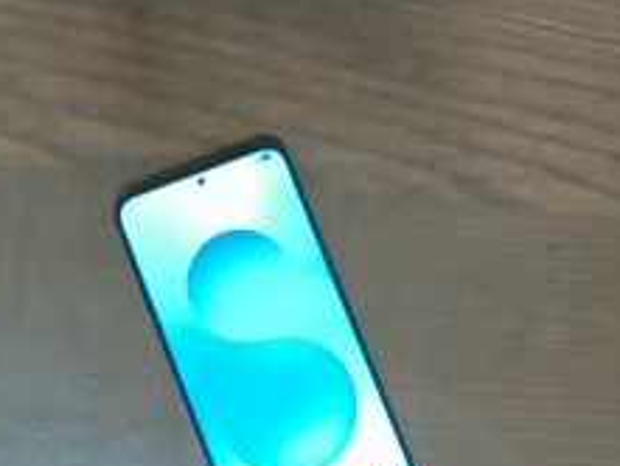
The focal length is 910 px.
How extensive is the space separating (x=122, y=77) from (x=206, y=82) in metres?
0.035

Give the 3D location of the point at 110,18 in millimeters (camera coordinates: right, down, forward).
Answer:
(-85, -92, 384)

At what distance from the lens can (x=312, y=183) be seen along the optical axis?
394 mm

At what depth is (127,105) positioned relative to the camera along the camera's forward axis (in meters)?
0.382

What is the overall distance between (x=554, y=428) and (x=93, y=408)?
196 millimetres

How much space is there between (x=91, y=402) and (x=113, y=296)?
0.138 feet

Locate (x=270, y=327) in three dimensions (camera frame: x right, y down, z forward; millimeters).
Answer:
(-16, 37, 374)

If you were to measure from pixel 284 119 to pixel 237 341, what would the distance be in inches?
3.83

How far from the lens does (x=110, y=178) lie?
14.83 inches

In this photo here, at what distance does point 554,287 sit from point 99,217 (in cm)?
20.2

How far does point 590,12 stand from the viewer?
0.435m

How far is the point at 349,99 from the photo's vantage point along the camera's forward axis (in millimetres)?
403

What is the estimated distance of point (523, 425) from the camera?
40.1cm

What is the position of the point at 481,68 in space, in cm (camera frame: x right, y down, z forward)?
(7.9, -7.7, 41.8)

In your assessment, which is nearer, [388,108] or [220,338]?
[220,338]

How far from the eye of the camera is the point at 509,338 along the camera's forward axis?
15.95 inches

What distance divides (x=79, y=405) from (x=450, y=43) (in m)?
0.225

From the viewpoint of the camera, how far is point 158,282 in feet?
1.208

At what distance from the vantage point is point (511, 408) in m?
0.401
